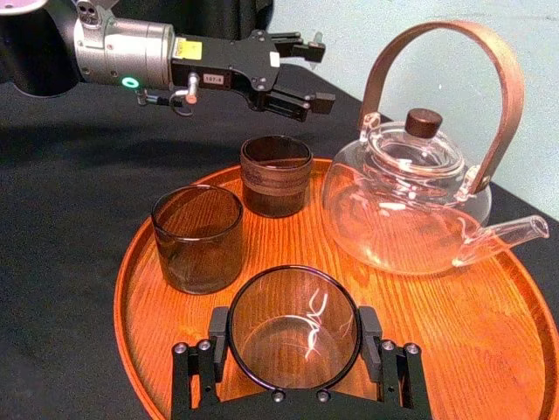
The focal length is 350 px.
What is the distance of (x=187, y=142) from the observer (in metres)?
0.473

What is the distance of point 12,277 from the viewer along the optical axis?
275 mm

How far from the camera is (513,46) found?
390mm

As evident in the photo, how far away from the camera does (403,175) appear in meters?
0.265

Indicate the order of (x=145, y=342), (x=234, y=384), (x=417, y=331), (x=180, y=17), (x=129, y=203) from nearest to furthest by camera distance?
(x=234, y=384), (x=145, y=342), (x=417, y=331), (x=129, y=203), (x=180, y=17)

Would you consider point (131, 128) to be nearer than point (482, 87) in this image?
No

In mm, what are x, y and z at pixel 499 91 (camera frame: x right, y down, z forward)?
(266, -151, 416)

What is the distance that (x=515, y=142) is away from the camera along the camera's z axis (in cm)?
41.1

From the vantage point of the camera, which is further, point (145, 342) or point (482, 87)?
point (482, 87)

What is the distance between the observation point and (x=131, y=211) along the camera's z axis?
34.8 cm

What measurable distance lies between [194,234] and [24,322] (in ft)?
0.451

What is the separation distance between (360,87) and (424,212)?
46.2 cm

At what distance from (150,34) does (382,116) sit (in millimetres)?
415

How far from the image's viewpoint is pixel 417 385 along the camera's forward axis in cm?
14.1

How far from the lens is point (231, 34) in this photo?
2.963ft

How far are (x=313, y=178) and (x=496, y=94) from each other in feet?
0.822

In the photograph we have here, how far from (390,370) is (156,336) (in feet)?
0.524

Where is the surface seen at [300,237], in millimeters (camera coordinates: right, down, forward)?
(18, 21, 328)

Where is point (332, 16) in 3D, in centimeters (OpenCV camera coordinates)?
(10.2, -39.8, 68.3)

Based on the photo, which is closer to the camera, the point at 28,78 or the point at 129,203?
the point at 28,78

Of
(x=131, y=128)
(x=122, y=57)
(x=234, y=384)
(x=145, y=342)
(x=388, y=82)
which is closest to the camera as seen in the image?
(x=234, y=384)

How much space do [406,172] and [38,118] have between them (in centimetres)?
53.2

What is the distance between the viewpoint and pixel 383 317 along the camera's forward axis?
0.856 feet
